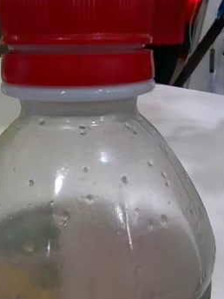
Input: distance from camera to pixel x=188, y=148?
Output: 542 mm
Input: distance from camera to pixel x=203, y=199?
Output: 410 mm
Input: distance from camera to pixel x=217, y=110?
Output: 728 mm
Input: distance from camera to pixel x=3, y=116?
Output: 569 mm
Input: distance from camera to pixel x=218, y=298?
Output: 271 mm
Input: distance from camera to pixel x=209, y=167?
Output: 490 mm
